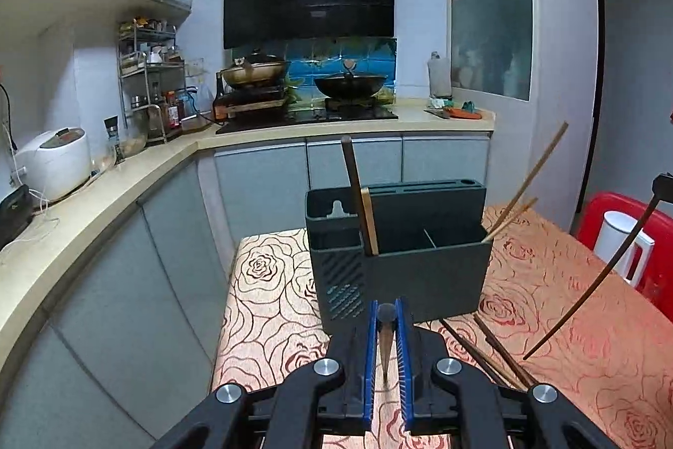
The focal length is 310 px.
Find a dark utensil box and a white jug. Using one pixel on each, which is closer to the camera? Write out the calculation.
Dark utensil box: at (433, 255), depth ≈ 33.6 cm
White jug: at (618, 223), depth ≈ 68.8 cm
Comparison: 33.6 < 68.8
Closer: dark utensil box
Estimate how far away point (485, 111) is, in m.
1.222
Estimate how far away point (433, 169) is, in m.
1.241
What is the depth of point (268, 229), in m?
1.234
